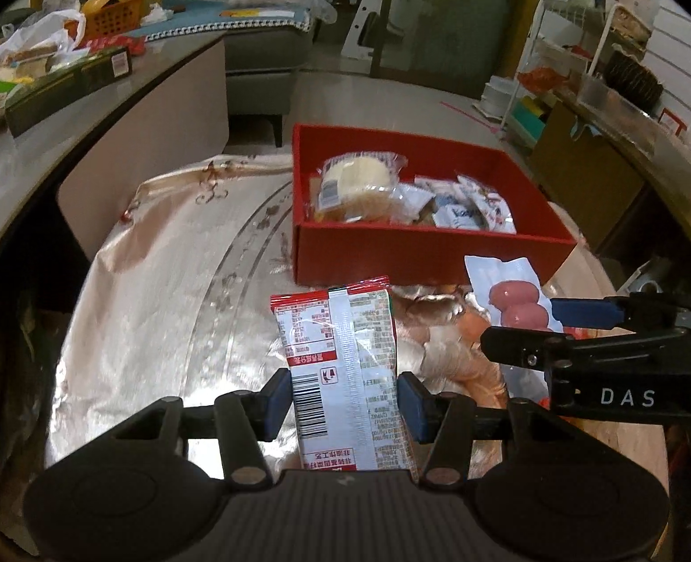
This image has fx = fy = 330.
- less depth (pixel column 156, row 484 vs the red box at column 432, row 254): Pixel column 156, row 484
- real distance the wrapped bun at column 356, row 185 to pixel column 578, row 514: 24.4 centimetres
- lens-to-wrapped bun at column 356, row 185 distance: 24.9 centimetres
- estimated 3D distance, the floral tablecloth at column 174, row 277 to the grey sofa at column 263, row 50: 69.8 centimetres
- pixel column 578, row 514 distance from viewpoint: 3.7 centimetres
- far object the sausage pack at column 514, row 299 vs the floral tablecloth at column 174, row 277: The floral tablecloth
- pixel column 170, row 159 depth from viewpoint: 42.6 centimetres
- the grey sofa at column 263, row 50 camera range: 66.2 centimetres
